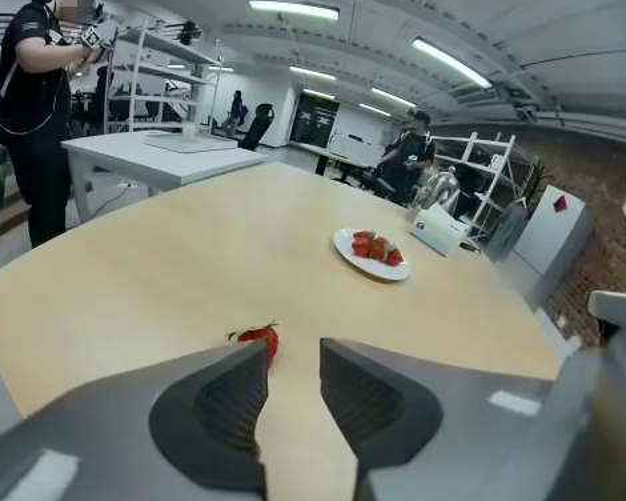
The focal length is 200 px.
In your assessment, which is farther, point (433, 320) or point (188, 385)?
point (433, 320)

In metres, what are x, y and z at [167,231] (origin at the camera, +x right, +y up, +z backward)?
(-0.206, 0.027, -0.242)

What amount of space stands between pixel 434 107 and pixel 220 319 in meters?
6.337

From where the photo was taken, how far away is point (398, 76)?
11.256 feet

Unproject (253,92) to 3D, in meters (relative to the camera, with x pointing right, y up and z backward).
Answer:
(-1.488, 4.227, -4.382)

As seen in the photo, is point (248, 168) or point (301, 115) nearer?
point (248, 168)

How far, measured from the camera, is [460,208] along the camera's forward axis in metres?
1.243

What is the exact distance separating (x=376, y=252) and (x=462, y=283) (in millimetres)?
260

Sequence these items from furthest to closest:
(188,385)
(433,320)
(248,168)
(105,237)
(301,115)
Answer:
1. (301,115)
2. (248,168)
3. (433,320)
4. (105,237)
5. (188,385)

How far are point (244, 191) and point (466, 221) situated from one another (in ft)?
11.347

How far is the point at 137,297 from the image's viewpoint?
0.151 metres

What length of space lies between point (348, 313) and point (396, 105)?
600.0 centimetres

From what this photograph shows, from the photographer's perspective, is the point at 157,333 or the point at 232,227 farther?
the point at 232,227

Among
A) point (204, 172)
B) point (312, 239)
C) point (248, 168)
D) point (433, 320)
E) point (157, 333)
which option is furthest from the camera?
point (248, 168)

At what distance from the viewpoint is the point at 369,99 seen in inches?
173.20

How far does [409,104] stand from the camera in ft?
13.988

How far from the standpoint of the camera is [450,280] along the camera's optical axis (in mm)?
411

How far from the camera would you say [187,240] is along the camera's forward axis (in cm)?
24.3

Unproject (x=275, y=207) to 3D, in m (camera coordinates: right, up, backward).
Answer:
(-0.081, 0.094, -0.425)

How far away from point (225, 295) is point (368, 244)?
9.69 inches

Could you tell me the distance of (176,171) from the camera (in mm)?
428

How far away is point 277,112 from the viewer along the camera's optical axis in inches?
181.08

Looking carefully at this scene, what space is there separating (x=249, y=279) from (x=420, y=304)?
0.259 meters
